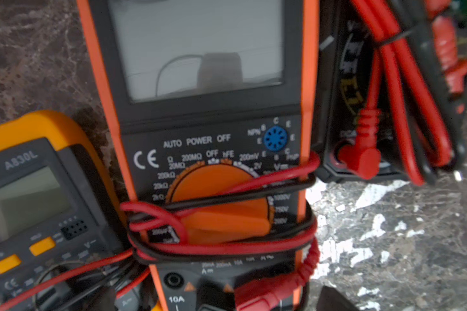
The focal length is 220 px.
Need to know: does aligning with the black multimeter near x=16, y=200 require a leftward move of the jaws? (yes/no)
Yes
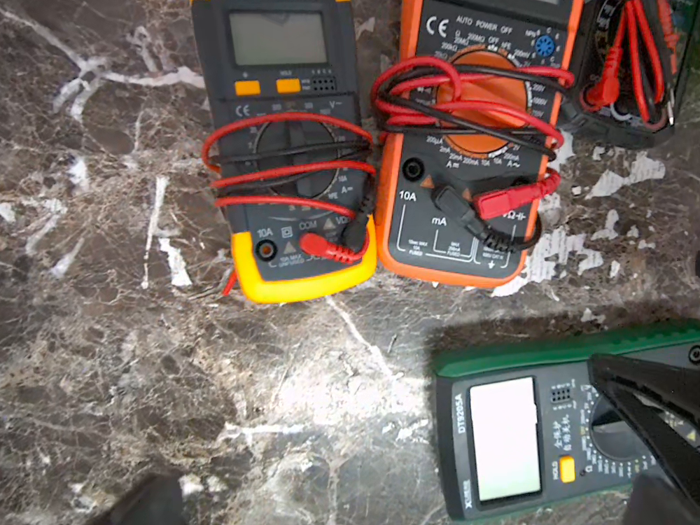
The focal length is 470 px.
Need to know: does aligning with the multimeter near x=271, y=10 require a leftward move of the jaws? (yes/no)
Yes
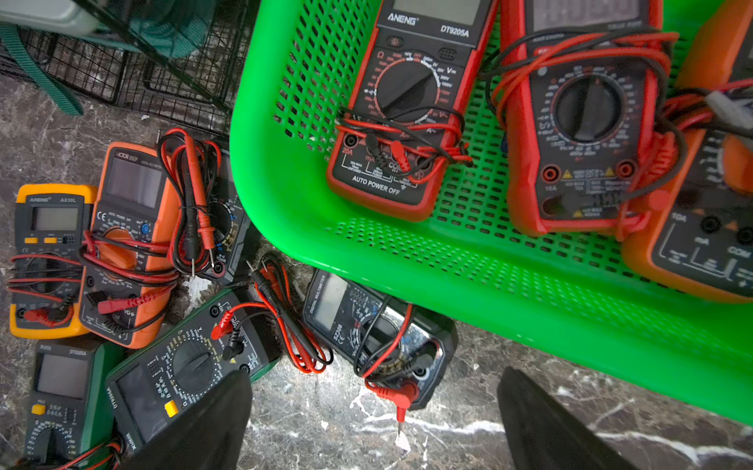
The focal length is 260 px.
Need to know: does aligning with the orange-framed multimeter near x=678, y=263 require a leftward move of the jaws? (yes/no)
No
